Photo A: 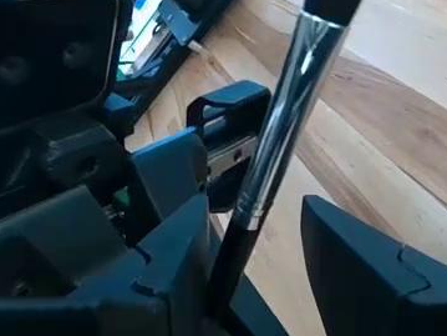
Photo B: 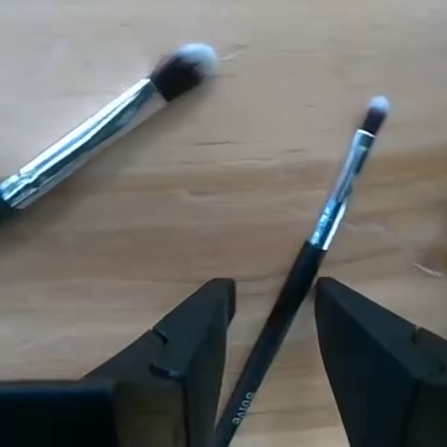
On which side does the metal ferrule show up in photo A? Right.
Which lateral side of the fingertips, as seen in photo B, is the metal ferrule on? Left.
